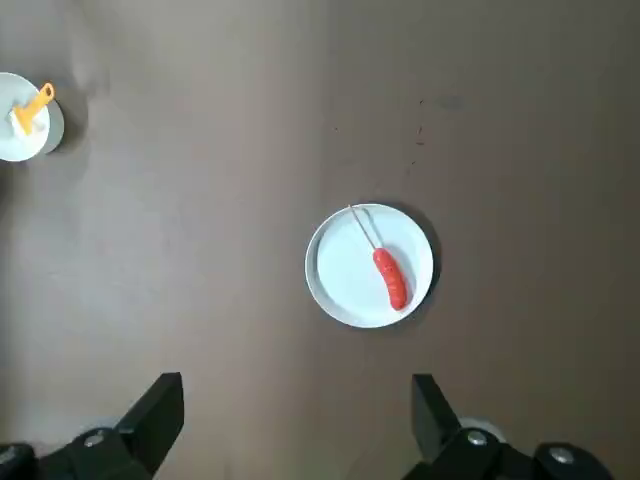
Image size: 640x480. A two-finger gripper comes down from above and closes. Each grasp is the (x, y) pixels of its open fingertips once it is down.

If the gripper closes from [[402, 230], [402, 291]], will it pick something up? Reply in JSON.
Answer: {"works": false, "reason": "too_narrow"}

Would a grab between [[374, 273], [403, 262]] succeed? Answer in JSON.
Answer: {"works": true}

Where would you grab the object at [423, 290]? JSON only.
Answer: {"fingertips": [[371, 265], [434, 256]]}

